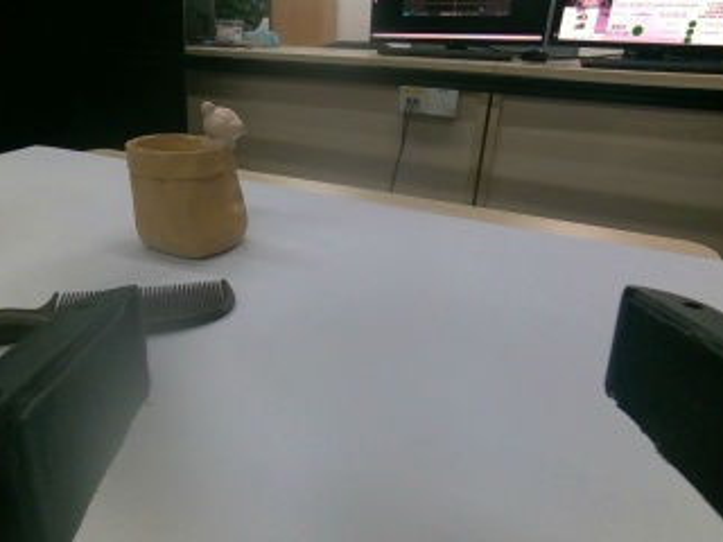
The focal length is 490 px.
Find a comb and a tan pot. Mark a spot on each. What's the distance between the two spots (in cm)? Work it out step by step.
Comb: pixel (181, 306), depth ≈ 28.8 cm
Tan pot: pixel (186, 193), depth ≈ 33.7 cm
Gap across the image ≈ 7.5 cm
Depth gap = 33.7 - 28.8 = 4.9 cm
Total distance = sqrt(gap across the image^2 + depth gap^2) = sqrt(7.5^2 + 4.9^2) = 9.0 cm
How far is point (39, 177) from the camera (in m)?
0.531
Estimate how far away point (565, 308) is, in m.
0.305
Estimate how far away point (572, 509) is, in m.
0.178
